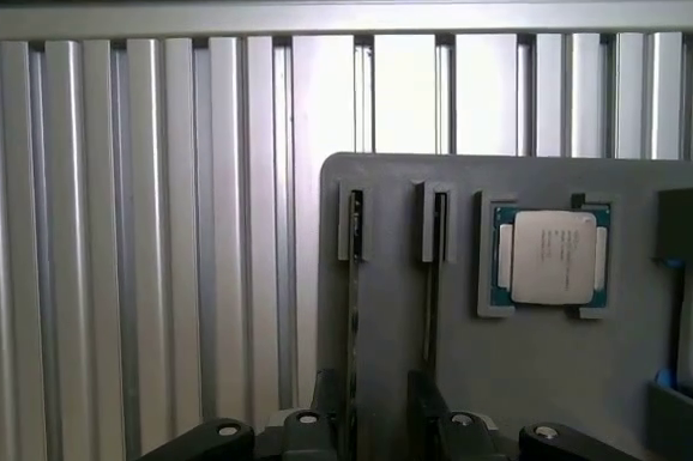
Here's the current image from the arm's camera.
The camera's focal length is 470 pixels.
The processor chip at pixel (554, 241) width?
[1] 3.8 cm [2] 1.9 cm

1

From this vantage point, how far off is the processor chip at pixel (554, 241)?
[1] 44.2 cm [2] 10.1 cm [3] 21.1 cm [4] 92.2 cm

3

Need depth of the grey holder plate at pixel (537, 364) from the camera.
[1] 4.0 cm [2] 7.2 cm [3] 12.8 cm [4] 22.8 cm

4

